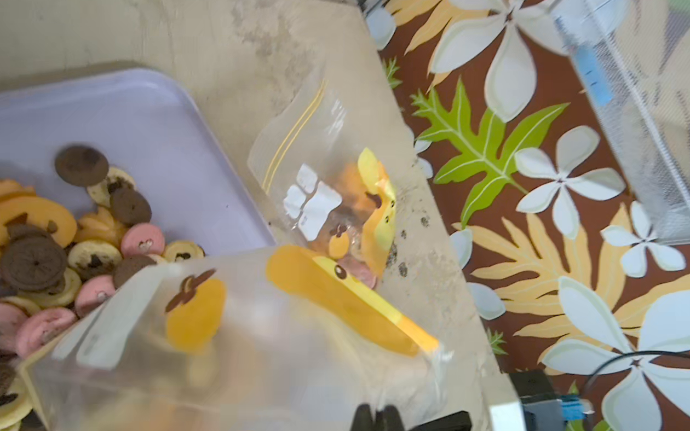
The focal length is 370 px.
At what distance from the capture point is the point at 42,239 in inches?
9.31

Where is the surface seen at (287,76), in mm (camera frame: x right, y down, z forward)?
(-66, -155, 449)

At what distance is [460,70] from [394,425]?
0.587 m

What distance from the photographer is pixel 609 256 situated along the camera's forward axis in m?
0.496

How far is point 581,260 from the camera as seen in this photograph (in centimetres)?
52.4

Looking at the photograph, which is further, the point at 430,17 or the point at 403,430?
the point at 430,17

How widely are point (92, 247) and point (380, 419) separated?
244mm

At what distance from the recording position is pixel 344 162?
0.403m

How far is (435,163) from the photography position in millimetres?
652

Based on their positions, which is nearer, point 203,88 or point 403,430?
point 403,430

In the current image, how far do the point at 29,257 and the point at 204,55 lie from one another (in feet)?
0.769

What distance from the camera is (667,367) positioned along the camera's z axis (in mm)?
476

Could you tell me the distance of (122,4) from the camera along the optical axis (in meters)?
0.343

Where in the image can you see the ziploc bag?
(216,396)

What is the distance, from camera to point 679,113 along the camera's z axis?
1.336ft

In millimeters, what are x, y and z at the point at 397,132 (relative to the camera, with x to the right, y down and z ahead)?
(85, -122, 572)

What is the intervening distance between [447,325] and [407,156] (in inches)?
9.81

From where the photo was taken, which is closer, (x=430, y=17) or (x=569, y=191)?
(x=569, y=191)
